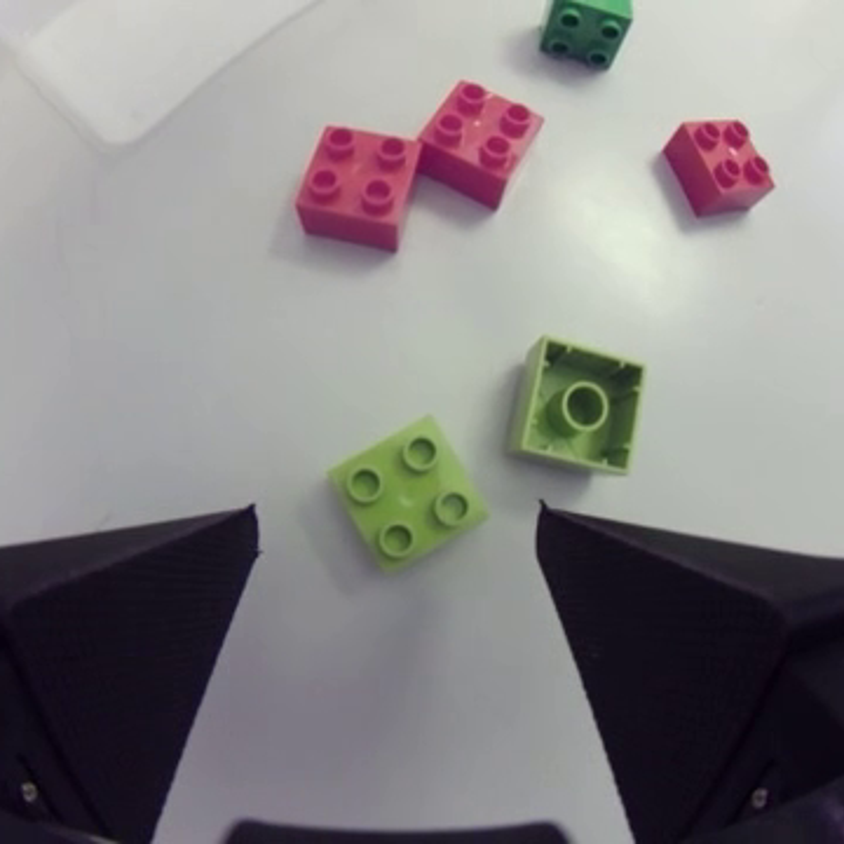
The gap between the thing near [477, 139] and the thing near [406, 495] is 70 millimetres.
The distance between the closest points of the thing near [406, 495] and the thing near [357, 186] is 52 millimetres.
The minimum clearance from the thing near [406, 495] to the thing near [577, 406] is 13 millimetres.
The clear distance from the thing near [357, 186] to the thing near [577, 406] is 50 millimetres.
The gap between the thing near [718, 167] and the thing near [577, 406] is 73 millimetres.
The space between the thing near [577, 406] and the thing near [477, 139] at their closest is 46 millimetres.
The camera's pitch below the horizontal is 83°.
